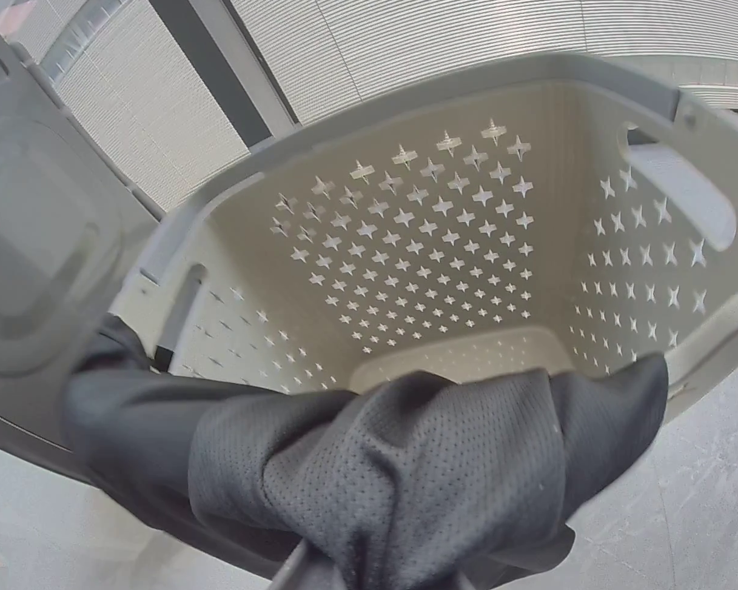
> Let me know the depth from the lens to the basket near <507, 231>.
Close to 30.8 centimetres.
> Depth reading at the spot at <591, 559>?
I'd estimate 21.9 centimetres.
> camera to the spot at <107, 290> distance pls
About 33.2 centimetres from the camera.
